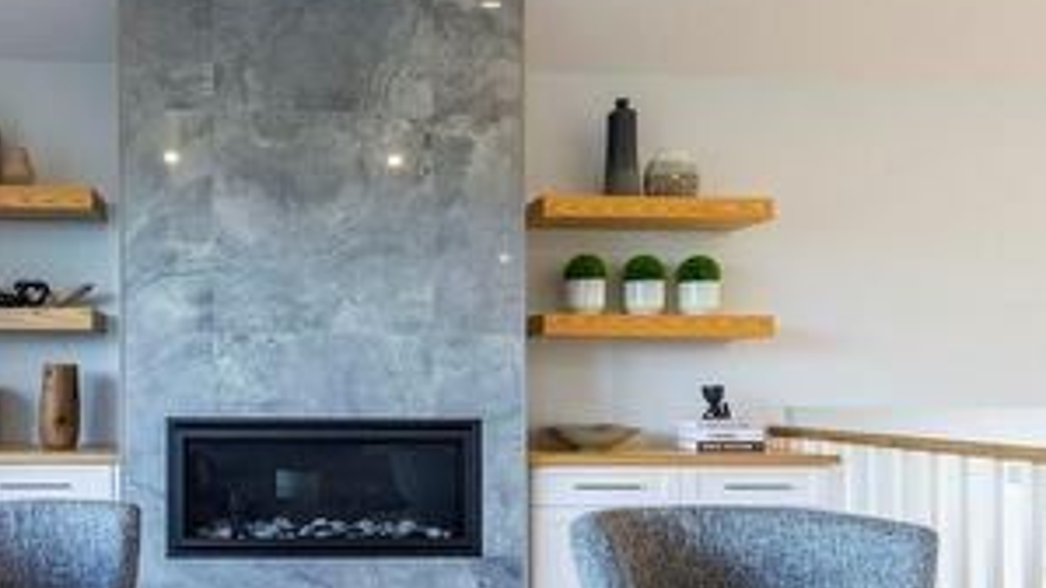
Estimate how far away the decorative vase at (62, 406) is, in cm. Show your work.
Endpoints: (59, 362), (59, 451)
Actual span: about 35.4 cm
Span in the image = 451 - 362 = 89 px
Focal length: about 1010 px
Distance from the camera = focal length * actual span / span in the image = 1010 * 35.4 / 89 = 401.7 cm
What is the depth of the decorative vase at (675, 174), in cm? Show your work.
Endpoints: (643, 173), (700, 173)
Actual span: about 24.2 cm
Span in the image = 700 - 643 = 57 px
Distance from the camera = focal length * actual span / span in the image = 1010 * 24.2 / 57 = 428.8 cm
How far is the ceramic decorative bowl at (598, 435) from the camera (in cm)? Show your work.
Endpoints: (547, 434), (640, 434)
Actual span: about 38.4 cm
Span in the image = 640 - 547 = 93 px
Distance from the camera = focal length * actual span / span in the image = 1010 * 38.4 / 93 = 417.0 cm
